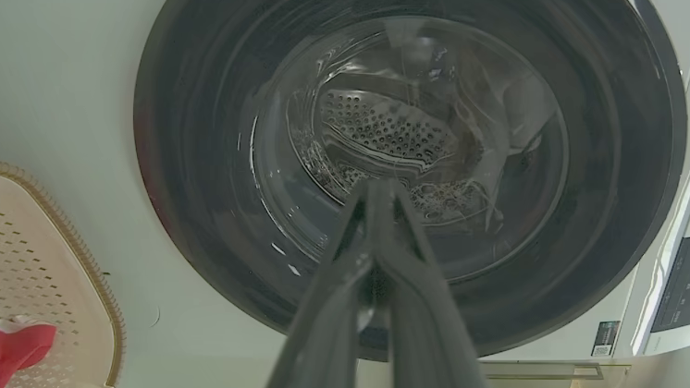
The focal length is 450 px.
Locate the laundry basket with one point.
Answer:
[28, 259]

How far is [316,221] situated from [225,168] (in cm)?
12.5

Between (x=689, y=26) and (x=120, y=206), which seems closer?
(x=689, y=26)

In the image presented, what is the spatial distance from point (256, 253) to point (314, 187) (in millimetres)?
98

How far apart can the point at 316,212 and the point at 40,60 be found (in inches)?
12.51

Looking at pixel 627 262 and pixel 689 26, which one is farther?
pixel 627 262

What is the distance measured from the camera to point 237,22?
0.386 metres

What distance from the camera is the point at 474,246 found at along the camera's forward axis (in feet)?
1.702

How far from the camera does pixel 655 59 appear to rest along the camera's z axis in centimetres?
34.1

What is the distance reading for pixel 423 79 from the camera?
447 millimetres

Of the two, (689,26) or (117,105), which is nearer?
(689,26)

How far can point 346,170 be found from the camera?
519 millimetres

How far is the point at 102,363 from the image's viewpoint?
509 mm

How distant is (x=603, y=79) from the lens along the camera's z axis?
14.34 inches

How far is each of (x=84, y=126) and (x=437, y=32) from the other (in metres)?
0.375

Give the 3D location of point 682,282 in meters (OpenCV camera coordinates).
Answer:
(0.420, 0.111, 0.533)

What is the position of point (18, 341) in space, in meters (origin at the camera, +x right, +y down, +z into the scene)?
(-0.348, 0.158, 0.498)

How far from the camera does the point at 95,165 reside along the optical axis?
0.511 m
